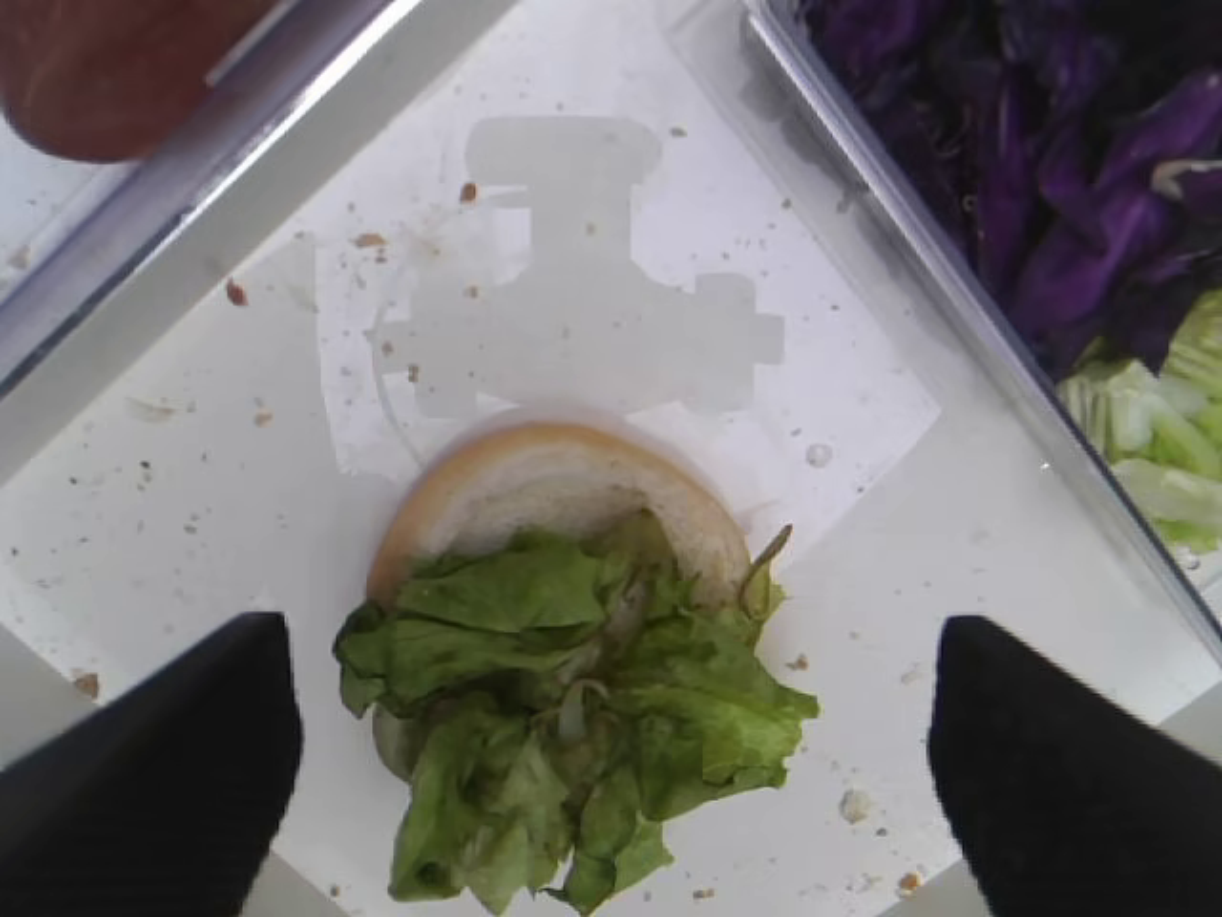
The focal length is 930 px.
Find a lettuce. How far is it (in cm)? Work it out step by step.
Pixel: (562, 705)
Edge pixels: (378, 753), (779, 684)
Size in pixels = √((779 − 378)² + (753 − 684)²) = 407 px
Real size ≈ 9.2 cm
Distance = focal length × real size / size in pixels = 930 × 9.2 / 407 = 21.0 cm
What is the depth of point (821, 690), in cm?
23.5
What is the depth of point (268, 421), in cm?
20.9
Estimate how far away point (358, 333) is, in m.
0.20
